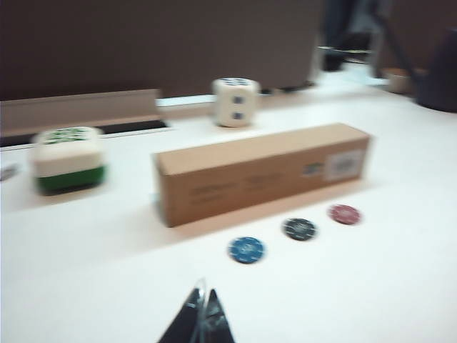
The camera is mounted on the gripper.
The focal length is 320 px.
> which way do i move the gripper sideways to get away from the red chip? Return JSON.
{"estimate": "left"}
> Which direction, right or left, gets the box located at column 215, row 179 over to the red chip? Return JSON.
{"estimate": "right"}
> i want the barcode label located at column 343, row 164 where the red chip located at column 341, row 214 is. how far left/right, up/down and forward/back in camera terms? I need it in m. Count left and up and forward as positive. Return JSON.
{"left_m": 0.019, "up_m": -0.061, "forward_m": -0.050}
